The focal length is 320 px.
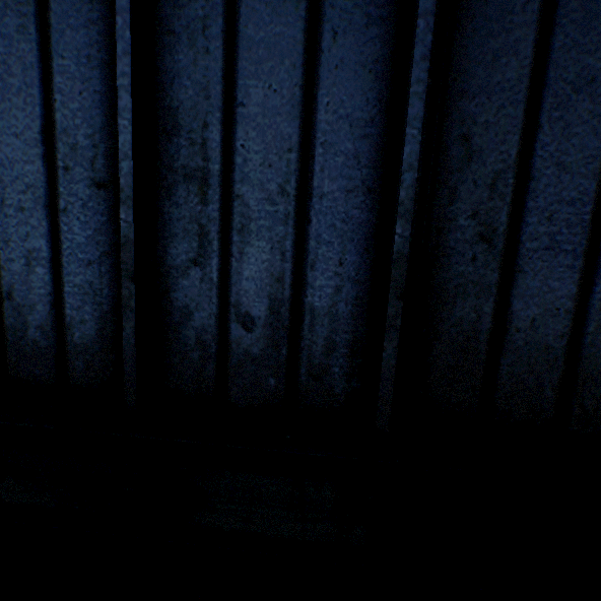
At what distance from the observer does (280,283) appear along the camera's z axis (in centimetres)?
182

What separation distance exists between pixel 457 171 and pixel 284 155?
0.89 metres

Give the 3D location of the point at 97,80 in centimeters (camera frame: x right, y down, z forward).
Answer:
(-109, -118, 170)

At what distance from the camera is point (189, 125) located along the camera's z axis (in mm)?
1712

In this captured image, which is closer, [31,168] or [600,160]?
[600,160]

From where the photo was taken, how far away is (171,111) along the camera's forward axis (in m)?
1.71

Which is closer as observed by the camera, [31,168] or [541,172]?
[541,172]

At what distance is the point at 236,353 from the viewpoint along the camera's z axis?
1.90 metres

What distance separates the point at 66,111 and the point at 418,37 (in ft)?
6.04

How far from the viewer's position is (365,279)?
1.79 m

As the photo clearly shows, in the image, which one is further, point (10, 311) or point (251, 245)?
point (10, 311)

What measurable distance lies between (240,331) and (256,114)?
1175mm

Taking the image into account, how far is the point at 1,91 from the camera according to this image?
1733 millimetres

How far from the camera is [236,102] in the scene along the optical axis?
66.3 inches

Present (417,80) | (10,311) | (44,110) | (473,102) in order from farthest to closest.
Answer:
(10,311) → (44,110) → (473,102) → (417,80)

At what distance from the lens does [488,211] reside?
5.60 feet

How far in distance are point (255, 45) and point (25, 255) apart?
1747mm

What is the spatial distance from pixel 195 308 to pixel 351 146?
1.23 meters

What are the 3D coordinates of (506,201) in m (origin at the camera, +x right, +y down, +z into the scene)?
(1.05, -0.51, 1.70)

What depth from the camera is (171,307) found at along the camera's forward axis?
6.14ft

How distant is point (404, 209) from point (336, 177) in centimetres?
40

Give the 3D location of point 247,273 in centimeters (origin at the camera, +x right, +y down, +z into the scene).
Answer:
(-30, -15, 182)

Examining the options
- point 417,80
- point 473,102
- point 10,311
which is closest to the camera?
point 417,80
